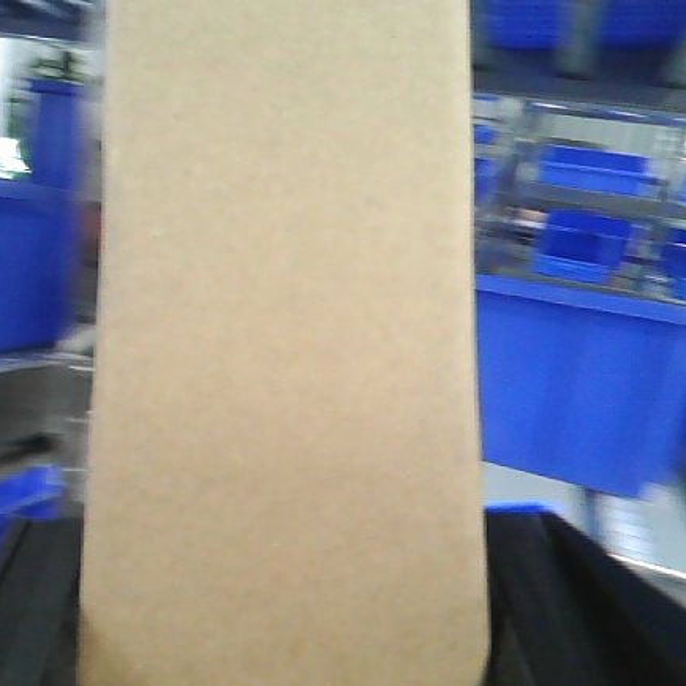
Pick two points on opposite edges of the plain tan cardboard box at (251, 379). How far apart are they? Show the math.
True size: about 4.2 cm
Edge pixels: (95, 379), (474, 379)
Size in the image = 474 - 95 = 379 px
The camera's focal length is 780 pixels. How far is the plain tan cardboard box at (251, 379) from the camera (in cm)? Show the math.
Depth = focal length * true size / size in the image = 780 * 4.2 / 379 = 8.6 cm
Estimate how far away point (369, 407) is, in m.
0.09
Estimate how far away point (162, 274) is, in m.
0.09
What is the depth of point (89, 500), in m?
0.09
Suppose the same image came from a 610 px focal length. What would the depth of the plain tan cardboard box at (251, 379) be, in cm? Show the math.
Depth = focal length * true size / size in the image = 610 * 4.2 / 379 = 6.8 cm
